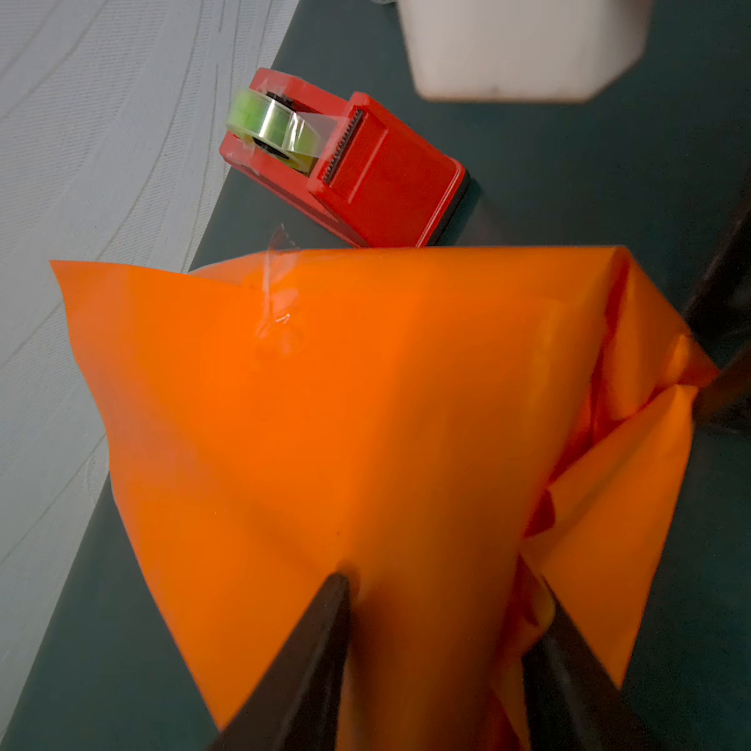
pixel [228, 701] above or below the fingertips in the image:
Below.
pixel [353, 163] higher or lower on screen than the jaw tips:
Higher.
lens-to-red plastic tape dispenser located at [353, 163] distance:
179 mm.
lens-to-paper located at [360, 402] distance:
103 mm.
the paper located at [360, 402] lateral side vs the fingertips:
Left.
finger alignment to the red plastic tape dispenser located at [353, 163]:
33 mm left, 79 mm up.
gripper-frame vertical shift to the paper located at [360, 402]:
34 mm up.
